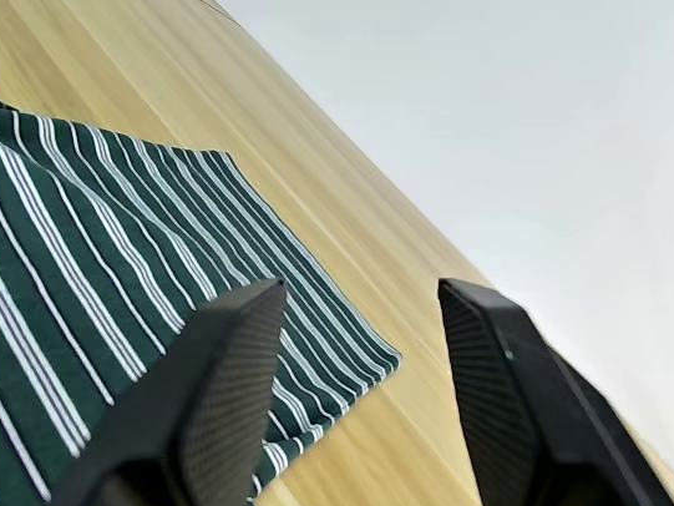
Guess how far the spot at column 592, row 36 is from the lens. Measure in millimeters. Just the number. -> 564
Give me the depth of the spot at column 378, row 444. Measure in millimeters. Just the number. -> 268
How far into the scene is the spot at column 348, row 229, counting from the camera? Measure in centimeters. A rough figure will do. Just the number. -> 47
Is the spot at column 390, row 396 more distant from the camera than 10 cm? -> yep
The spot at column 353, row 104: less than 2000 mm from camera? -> yep
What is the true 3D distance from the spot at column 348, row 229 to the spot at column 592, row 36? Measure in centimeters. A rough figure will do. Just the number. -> 46
